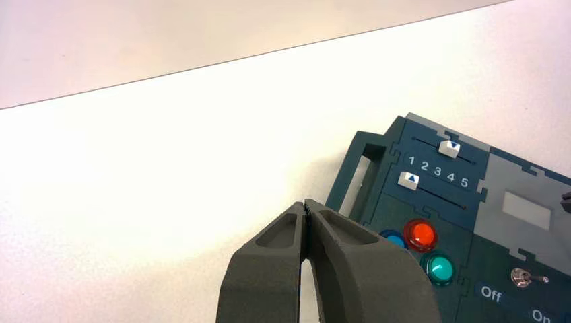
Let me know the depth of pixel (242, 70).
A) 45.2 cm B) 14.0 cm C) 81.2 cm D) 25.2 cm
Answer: A
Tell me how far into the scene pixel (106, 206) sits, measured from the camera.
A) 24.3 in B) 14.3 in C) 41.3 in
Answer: B
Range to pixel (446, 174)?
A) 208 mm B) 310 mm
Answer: B
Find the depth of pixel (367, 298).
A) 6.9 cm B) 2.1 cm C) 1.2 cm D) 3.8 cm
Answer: A
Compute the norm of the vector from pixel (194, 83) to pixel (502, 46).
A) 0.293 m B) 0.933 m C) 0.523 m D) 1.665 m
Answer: C
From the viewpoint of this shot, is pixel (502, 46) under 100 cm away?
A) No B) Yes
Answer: B
